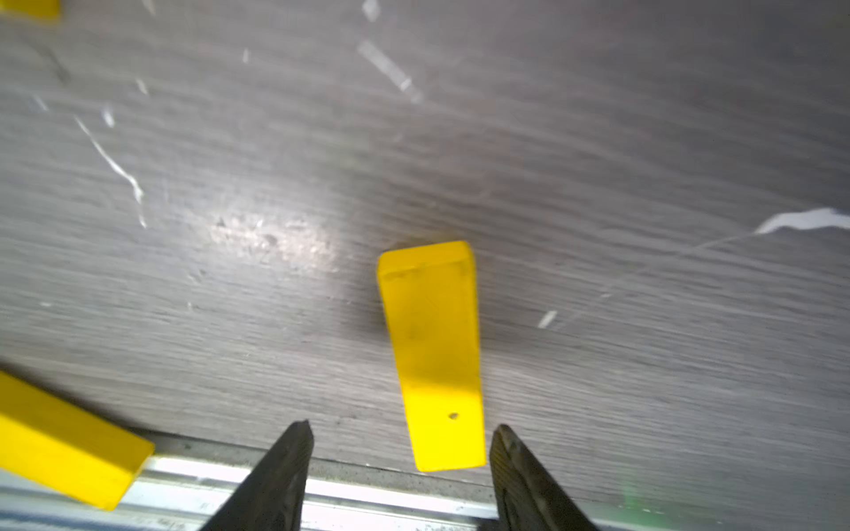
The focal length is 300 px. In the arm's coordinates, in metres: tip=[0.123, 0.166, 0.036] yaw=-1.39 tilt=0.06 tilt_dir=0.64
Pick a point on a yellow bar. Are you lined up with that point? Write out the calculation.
Yellow bar: at (432, 350)
Where the gripper would land: (416, 403)
Offset right in the image ≈ 0.005 m
Offset up in the image ≈ 0.022 m
Image right, in the arm's axes = (cos(yaw), sin(yaw)) = (cos(-1.39), sin(-1.39)) = (0.180, -0.984)
Image up, in the arm's axes = (-sin(yaw), cos(yaw)) = (0.984, 0.180)
Move = offset right × image right + offset up × image up = 0.005 × (0.180, -0.984) + 0.022 × (0.984, 0.180) = (0.023, -0.001) m
Target = tip + move = (0.123, 0.166) + (0.023, -0.001) = (0.146, 0.165) m
Length of the move = √(0.023² + (-0.001)²) = 0.023 m
Lined up (within 0.02 m)? 0.023 ≥ 0.02, so no
